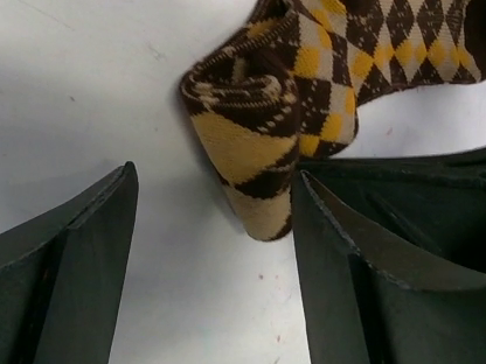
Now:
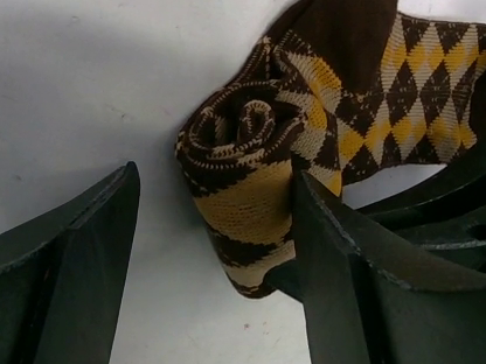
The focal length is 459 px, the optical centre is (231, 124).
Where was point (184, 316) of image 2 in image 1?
[205, 257]
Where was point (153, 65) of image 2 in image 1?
[184, 15]
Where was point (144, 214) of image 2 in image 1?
[173, 149]
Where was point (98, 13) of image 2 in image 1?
out of view
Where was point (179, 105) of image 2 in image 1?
[204, 53]
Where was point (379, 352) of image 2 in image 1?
on the gripper
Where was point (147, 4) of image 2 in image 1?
out of view
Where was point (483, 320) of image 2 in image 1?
on the gripper
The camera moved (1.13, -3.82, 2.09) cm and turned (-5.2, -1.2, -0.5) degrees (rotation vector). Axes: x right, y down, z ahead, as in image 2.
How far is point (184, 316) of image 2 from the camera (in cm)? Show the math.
In image 1: (205, 257)
Lens distortion: small
Corrected for the turn = (205, 257) rotated by (5.2, 1.2, 0.5) degrees = (214, 213)
Parallax in y = 213 - 316 = -103 px
Pixels from centre = 213 - 124 = 89 px
Depth = (focal length · move down - pixels from centre · move ahead) / parallax = (459 · (-3.82) - 89 · 2.09) / (-103) = (-1753.38 - 186.01) / (-103) = -1939.39 / (-103) = 18.8 cm
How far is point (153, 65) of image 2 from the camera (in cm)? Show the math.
In image 1: (184, 15)
Lens distortion: small
Corrected for the turn = (184, 15) rotated by (5.2, 1.2, 0.5) degrees = (194, -30)
Parallax in y = -30 - 65 = -95 px
Pixels from centre = -30 - 124 = -154 px
Depth = (focal length · move down - pixels from centre · move ahead) / parallax = (459 · (-3.82) - (-154) · 2.09) / (-95) = (-1753.38 - (-321.86)) / (-95) = -1431.52 / (-95) = 15.1 cm
